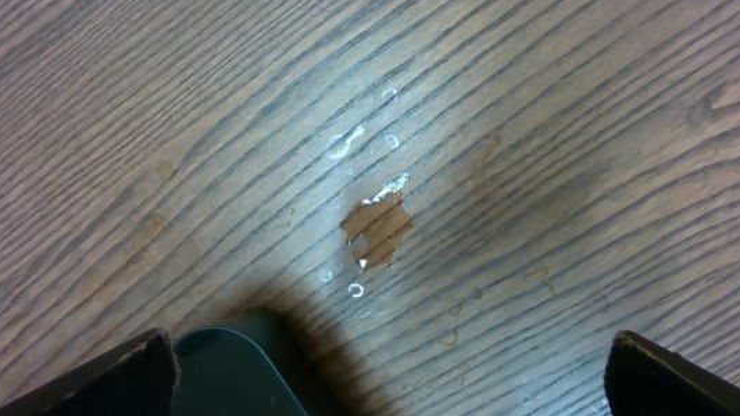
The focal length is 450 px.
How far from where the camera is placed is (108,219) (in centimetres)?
23.4

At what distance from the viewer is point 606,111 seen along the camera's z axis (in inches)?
7.58

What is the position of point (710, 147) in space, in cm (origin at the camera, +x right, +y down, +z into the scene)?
(14.9, -2.6, 18.8)

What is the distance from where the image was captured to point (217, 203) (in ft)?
0.735

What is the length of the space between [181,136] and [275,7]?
0.254ft

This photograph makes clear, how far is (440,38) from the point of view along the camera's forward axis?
7.84 inches

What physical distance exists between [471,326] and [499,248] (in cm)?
3.9

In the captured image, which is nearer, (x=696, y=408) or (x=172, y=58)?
(x=696, y=408)

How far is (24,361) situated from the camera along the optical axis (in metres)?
0.251

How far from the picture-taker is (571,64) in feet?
0.631

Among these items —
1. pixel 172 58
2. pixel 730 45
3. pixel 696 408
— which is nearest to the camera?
pixel 696 408

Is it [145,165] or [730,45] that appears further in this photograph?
[145,165]

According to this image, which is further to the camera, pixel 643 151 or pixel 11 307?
pixel 11 307

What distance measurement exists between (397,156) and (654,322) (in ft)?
0.458

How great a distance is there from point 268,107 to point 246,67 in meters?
0.022

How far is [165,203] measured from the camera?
22.8 centimetres

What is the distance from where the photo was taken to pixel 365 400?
0.225 meters

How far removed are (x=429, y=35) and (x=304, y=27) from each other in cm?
5.8

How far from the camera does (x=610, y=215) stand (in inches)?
7.78

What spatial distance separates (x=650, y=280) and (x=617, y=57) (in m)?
0.101

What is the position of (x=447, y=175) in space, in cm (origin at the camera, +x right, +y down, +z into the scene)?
(3.6, -1.5, 20.6)

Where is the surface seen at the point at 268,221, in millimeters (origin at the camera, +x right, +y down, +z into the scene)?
(-49, 6, 221)

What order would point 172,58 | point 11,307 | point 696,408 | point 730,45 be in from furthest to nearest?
1. point 11,307
2. point 172,58
3. point 730,45
4. point 696,408
